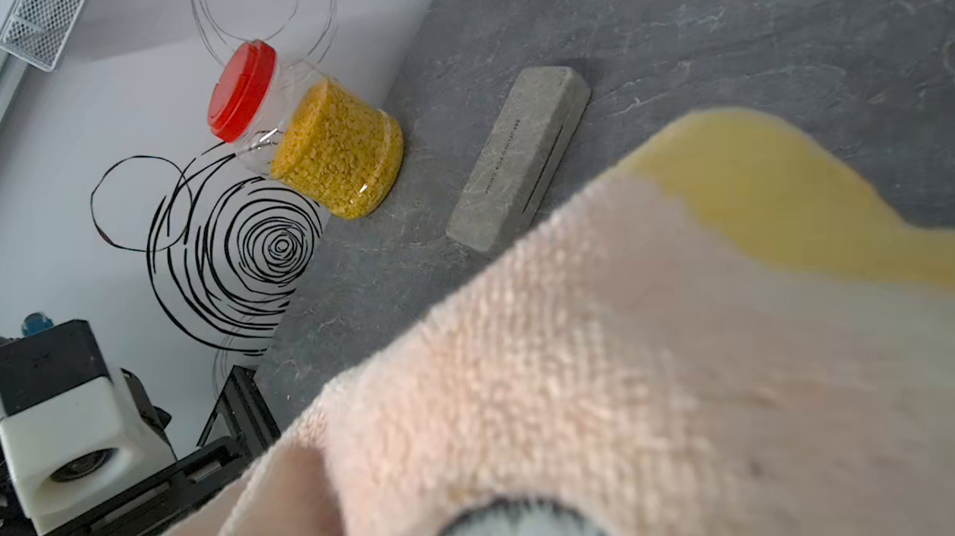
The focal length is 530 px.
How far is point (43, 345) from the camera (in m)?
0.172
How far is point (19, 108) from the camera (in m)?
0.595
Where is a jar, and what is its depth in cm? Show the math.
Pixel: (300, 129)
Edge pixels: (280, 180), (333, 79)
Span in pixels = sqrt((333 - 280)^2 + (180 - 79)^2) = 114 px
Physical span: about 12.1 cm
Distance from the camera = focal length * physical span / span in pixels = 530 * 12.1 / 114 = 56.3 cm
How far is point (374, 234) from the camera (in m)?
0.639
